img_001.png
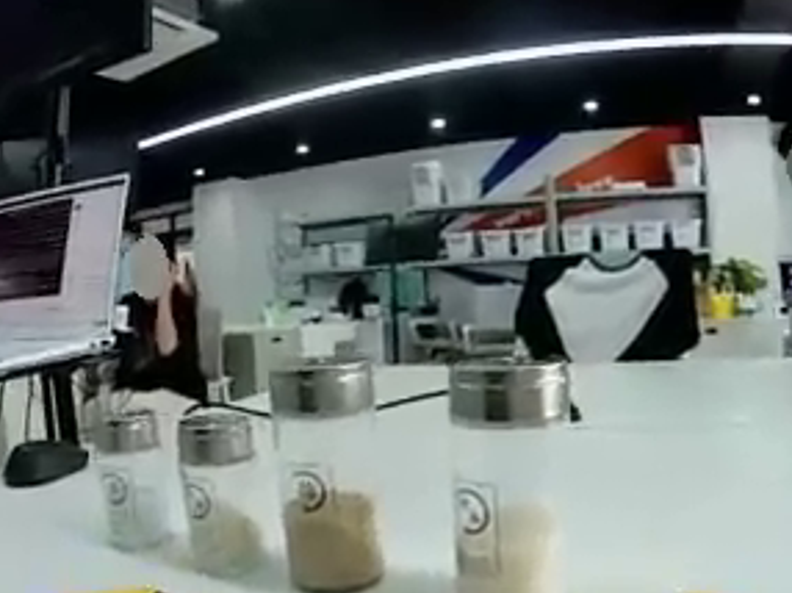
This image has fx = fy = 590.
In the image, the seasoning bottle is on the left.
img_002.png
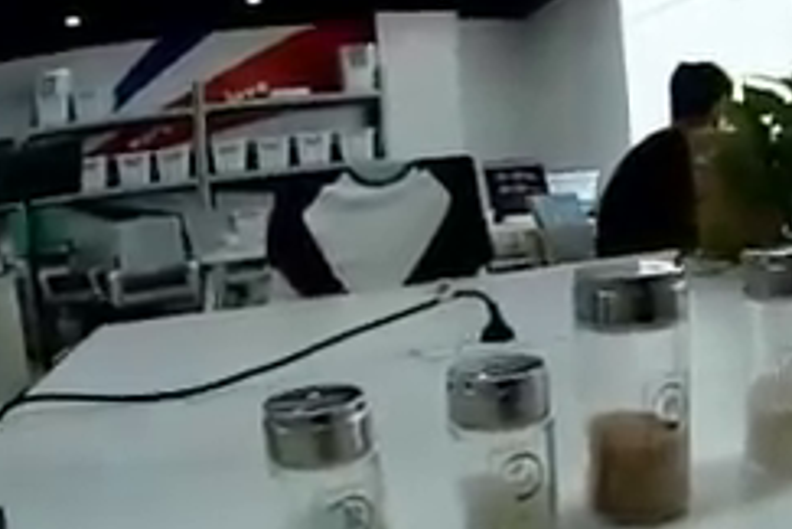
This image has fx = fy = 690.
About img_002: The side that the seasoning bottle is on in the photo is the right.
